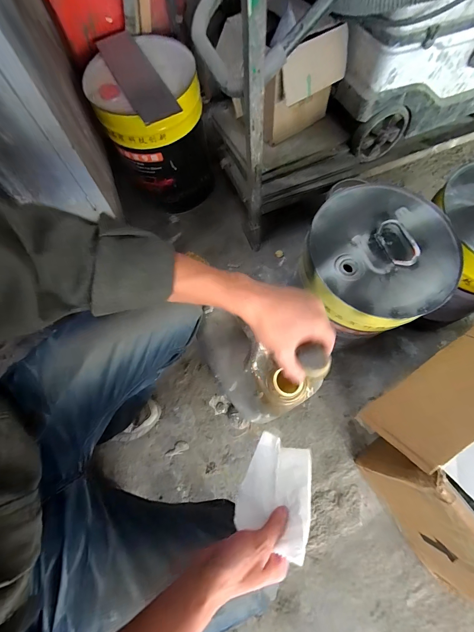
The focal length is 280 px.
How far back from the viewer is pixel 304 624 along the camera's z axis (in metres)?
0.589

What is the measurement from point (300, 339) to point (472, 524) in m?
0.351

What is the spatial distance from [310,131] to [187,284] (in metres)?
0.745

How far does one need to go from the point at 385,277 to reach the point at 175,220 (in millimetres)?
703

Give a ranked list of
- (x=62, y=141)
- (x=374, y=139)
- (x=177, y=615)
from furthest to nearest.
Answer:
(x=374, y=139) > (x=62, y=141) > (x=177, y=615)

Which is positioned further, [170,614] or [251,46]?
[251,46]

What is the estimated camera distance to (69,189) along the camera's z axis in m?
0.529

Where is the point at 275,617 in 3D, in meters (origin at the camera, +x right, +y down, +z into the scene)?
(0.082, 0.636, 0.594)

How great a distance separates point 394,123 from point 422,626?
114.9 cm

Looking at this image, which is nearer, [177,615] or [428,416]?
[177,615]

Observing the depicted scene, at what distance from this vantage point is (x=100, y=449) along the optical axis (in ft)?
2.328

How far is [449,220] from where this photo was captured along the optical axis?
0.514 metres

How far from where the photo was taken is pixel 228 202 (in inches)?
34.97

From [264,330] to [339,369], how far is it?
52.1 centimetres

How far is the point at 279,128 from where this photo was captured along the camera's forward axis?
0.735 m

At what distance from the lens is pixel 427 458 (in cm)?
40.3

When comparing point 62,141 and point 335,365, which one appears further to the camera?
point 335,365

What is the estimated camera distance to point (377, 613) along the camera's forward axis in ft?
1.939

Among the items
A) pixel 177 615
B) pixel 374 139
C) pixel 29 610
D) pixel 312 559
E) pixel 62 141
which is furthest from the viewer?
pixel 374 139

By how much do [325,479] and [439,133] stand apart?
1.033 m

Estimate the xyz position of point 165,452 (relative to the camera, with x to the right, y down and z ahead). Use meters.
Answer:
(-0.179, 0.342, 0.707)

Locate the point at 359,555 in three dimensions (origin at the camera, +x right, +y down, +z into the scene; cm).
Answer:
(27.5, 53.6, 63.1)

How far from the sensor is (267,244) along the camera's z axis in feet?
2.909
